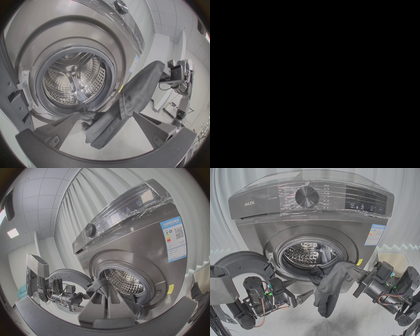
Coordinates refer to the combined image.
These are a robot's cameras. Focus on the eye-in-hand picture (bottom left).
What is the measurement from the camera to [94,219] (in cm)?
21.8

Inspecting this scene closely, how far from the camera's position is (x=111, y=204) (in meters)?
0.158

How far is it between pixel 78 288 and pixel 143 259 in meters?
0.442

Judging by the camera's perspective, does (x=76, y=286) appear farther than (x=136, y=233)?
Yes

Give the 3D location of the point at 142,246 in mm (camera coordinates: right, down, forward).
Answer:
(106, -15, 146)

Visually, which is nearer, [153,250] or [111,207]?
[153,250]

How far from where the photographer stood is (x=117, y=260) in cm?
22.7

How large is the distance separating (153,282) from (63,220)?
8.230 feet

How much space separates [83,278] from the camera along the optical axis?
0.358 meters

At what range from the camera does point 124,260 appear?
0.207 m

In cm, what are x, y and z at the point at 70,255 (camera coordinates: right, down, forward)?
(-123.1, 13.1, 183.5)

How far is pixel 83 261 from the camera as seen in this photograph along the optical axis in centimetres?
38.6

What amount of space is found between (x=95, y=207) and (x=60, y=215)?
200.5 cm

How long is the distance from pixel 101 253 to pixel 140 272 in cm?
17.9

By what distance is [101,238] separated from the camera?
222mm

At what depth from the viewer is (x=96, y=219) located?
0.211 m

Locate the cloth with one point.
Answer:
(97, 286)

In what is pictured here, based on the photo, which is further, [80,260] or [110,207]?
[80,260]
